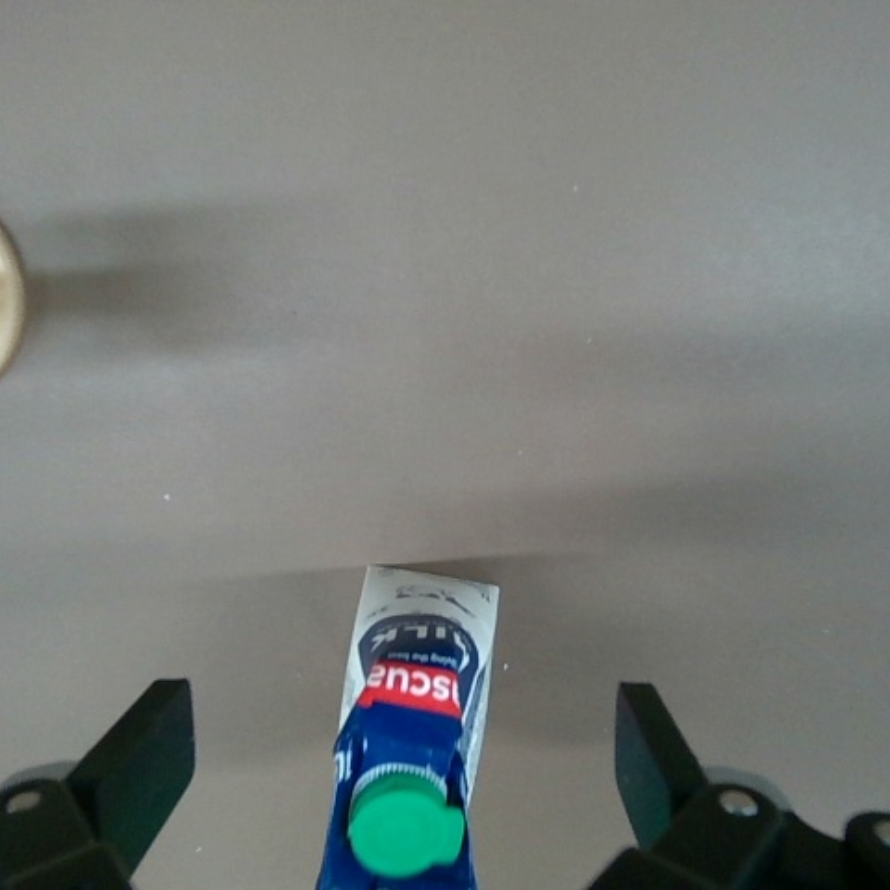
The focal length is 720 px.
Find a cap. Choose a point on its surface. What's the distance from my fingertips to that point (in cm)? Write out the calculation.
Where the fingertips would meet: at (403, 724), depth ~ 16.4 cm
Cap: at (403, 826), depth ~ 22.2 cm
Ahead = object depth - fingertip depth = 22.2 - 16.4 = 5.8 cm
Right of the fingertips ~ -0.4 cm
Down from the fingertips ~ 5.4 cm
Straight-line distance = sqrt(ahead**2 + right**2 + down**2) = sqrt(5.8**2 + (-0.4)**2 + 5.4**2) = 7.9 cm
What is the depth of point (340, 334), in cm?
38.5
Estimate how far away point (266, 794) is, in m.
0.434
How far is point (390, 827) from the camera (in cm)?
22.2
